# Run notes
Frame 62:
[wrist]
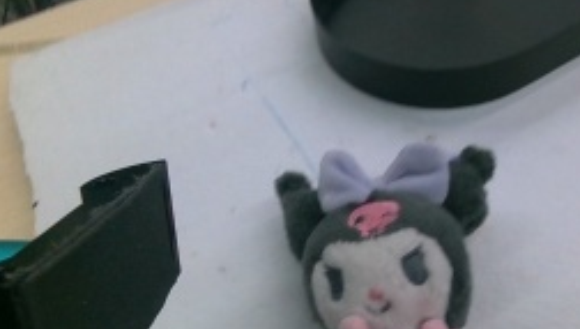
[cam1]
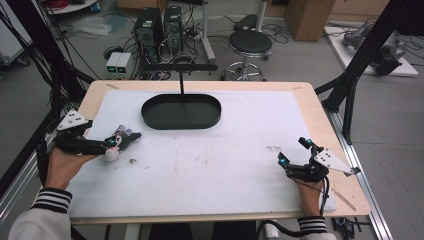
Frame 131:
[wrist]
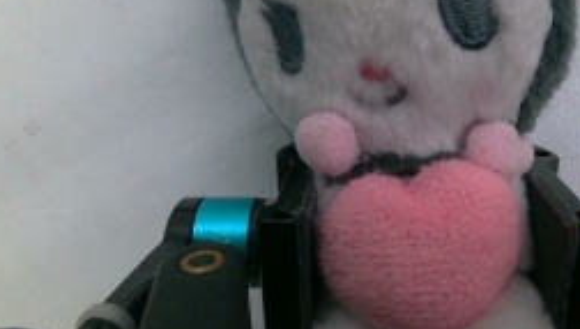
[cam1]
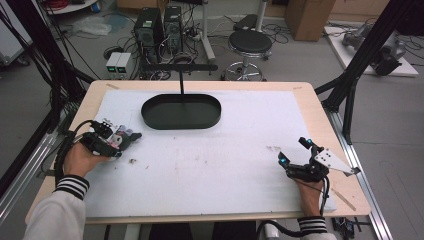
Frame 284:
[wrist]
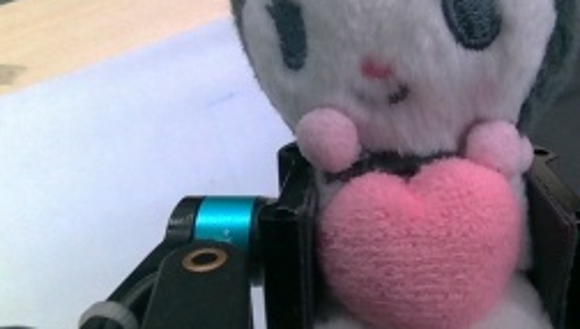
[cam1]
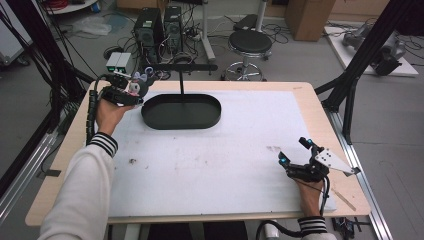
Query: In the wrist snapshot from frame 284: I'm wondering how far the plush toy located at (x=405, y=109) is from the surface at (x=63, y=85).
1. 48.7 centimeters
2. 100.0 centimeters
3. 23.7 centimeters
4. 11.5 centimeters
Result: 3
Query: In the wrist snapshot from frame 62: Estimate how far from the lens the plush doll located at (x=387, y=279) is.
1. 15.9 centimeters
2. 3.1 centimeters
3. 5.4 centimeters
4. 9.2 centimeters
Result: 1
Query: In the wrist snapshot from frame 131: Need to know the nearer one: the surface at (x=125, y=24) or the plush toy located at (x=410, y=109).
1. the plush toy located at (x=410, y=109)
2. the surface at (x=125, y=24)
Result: 1
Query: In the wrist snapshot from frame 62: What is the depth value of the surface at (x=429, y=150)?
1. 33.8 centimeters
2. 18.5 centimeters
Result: 2
